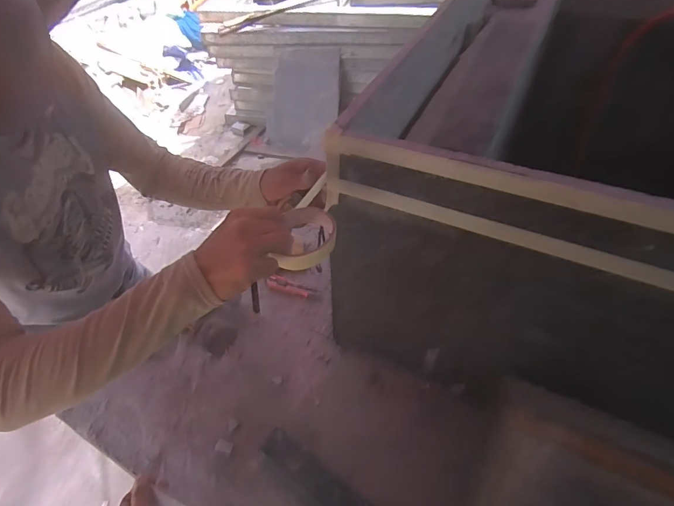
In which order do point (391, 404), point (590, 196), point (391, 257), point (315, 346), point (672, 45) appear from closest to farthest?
point (590, 196) → point (391, 257) → point (391, 404) → point (315, 346) → point (672, 45)

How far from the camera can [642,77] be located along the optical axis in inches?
58.57

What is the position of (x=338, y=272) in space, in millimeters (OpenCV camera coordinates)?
(0, 34, 698)

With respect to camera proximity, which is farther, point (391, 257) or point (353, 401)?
point (353, 401)

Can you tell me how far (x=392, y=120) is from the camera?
71.2 cm

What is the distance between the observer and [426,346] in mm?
729

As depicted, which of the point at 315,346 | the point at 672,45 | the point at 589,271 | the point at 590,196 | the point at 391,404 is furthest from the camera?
the point at 672,45

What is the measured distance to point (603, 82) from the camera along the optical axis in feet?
5.027

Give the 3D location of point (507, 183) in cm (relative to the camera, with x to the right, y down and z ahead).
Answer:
(18.0, -7.4, 45.2)

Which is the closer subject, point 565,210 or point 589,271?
point 565,210

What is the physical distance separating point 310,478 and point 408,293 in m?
0.346

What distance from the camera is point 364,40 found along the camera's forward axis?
2432 mm

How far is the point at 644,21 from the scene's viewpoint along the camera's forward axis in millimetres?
1404

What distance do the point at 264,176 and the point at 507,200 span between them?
0.355m

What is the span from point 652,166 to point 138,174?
1749mm

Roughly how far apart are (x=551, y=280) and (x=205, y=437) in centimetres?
63.0

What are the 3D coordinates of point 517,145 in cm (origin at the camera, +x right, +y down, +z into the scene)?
(73.2, -43.8, 174.2)

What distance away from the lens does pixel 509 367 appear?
26.10 inches

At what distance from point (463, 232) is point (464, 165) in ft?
0.297

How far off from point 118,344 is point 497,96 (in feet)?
2.718

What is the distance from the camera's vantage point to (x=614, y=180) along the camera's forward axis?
1634 millimetres

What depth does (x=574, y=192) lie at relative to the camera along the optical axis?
424 millimetres
